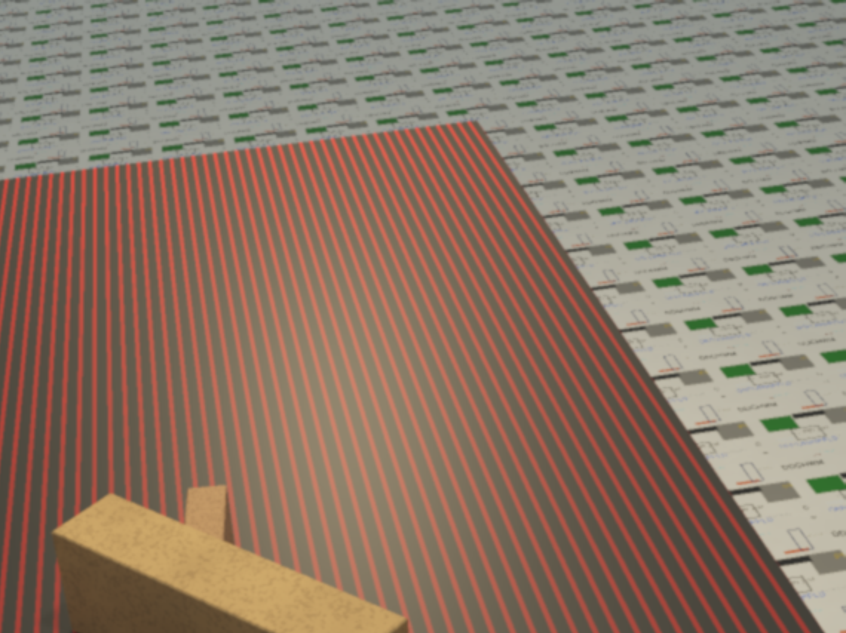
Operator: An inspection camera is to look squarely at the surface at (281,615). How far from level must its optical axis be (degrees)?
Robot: 90°.
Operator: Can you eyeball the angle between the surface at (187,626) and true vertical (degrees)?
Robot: 0°.
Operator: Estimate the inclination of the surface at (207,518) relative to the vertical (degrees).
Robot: 90°.
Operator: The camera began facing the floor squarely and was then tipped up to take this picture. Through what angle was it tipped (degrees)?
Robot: 63°.
